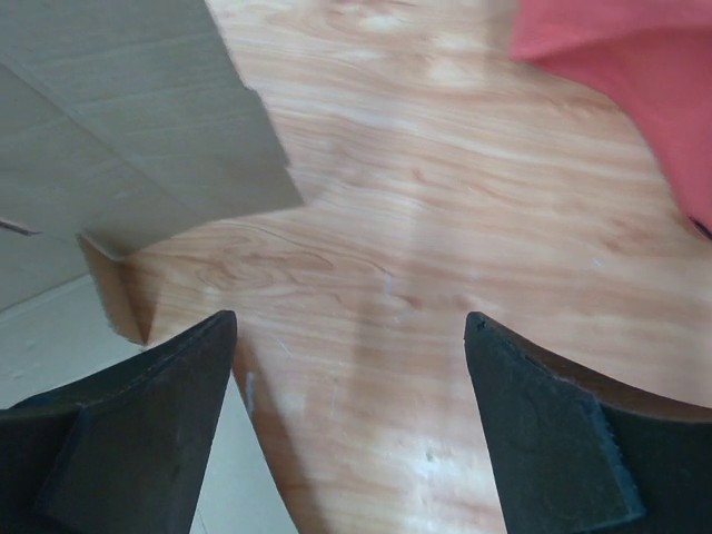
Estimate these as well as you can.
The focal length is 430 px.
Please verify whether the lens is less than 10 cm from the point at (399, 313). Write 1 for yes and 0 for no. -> 0
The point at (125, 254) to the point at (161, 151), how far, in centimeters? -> 11.6 cm
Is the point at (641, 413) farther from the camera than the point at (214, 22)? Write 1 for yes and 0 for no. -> 0
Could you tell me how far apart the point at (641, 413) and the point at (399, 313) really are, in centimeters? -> 19.2 cm
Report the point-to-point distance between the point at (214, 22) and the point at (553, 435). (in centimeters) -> 13.1 cm
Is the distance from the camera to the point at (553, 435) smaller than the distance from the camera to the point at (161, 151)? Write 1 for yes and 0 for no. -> 1
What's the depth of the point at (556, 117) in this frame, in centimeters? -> 27.0 cm
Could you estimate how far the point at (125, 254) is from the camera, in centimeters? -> 26.5 cm
